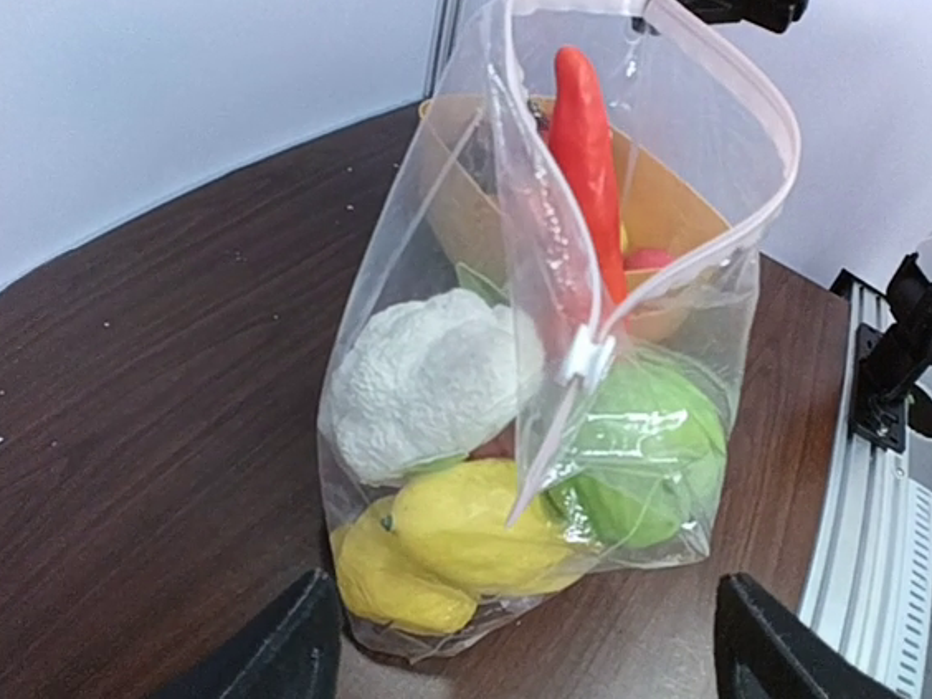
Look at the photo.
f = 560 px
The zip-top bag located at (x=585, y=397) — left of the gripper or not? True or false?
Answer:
false
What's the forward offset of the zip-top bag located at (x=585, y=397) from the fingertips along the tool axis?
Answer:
6.0 centimeters
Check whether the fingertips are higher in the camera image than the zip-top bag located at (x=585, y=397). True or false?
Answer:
false
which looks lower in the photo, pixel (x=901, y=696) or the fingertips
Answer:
pixel (x=901, y=696)
